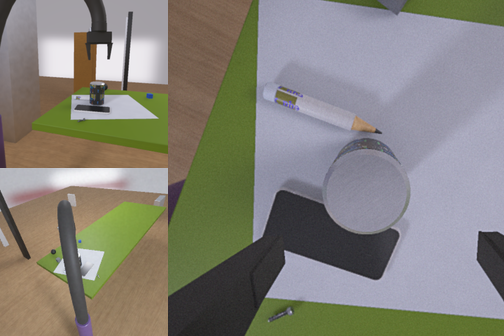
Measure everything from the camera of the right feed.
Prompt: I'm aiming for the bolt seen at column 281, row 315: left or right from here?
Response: left

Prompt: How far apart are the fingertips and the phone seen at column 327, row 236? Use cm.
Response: 24 centimetres

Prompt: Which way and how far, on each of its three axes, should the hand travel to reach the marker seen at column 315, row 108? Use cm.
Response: left: 7 centimetres, up: 6 centimetres and forward: 20 centimetres

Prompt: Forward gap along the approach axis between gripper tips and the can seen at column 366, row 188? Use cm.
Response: 11 centimetres

